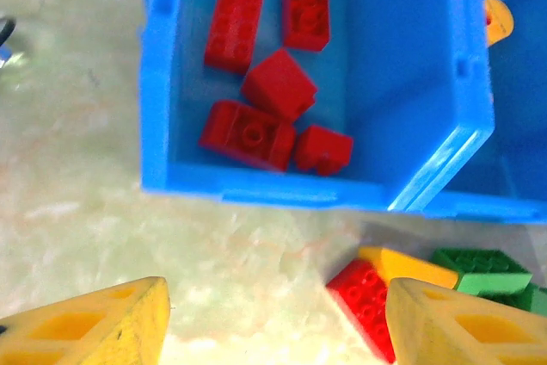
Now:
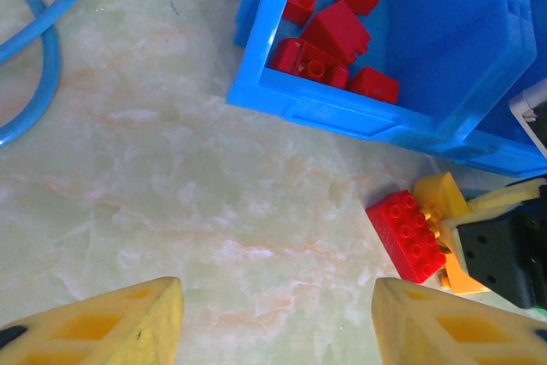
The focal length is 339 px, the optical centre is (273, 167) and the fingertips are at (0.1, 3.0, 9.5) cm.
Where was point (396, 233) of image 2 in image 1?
[357, 314]
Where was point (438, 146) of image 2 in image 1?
[398, 212]
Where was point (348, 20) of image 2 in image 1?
[287, 74]
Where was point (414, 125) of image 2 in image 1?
[362, 200]
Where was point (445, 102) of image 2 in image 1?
[398, 171]
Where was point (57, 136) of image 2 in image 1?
out of view
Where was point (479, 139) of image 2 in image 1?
[446, 202]
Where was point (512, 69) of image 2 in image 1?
[465, 144]
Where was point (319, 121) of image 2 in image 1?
[256, 200]
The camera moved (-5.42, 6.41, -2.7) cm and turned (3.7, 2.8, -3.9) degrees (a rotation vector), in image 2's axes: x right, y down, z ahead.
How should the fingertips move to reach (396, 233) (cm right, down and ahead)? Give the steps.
In image 1: (357, 314)
Lens distortion: small
Without the rotation = (357, 314) rotated by (-3.7, -2.8, 3.9) degrees = (331, 344)
Disparity in y = 344 - 233 = 111 px
Pixels from centre = 344 - 167 = 177 px
Depth = (focal length * move down - pixels from centre * move ahead) / disparity = (339 * 6.41 - 177 * (-2.7)) / 111 = (2172.99 - (-477.9)) / 111 = 2650.89 / 111 = 23.9 cm
Right of the camera = (x - centre x) * depth / focal length = (396 - 273) * 23.9 / 339 = 8.7 cm
Down from the camera = (y - centre y) * depth / focal length = (233 - 167) * 23.9 / 339 = 4.7 cm
Offset = (right, down, depth) - fingertips = (8.7, 4.7, 23.9) - (0.1, 3.0, 9.5) = (8.6, 1.7, 14.4) cm
Between the fingers? no
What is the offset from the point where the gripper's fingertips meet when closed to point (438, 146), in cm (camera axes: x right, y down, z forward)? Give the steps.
In image 1: (398, 212)
Lens distortion: small
Without the rotation = (398, 212) rotated by (-3.7, -2.8, 3.9) degrees = (377, 241)
Disparity in y = 241 - 146 = 95 px
Pixels from centre = 241 - 167 = 74 px
Depth = (focal length * move down - pixels from centre * move ahead) / disparity = (339 * 6.41 - 74 * (-2.7)) / 95 = (2172.99 - (-199.8)) / 95 = 2372.79 / 95 = 25.0 cm
Right of the camera = (x - centre x) * depth / focal length = (438 - 273) * 25.0 / 339 = 12.2 cm
Down from the camera = (y - centre y) * depth / focal length = (146 - 167) * 25.0 / 339 = -1.5 cm
Offset = (right, down, depth) - fingertips = (12.2, -1.5, 25.0) - (0.1, 3.0, 9.5) = (12.1, -4.5, 15.5) cm
Between the fingers? no
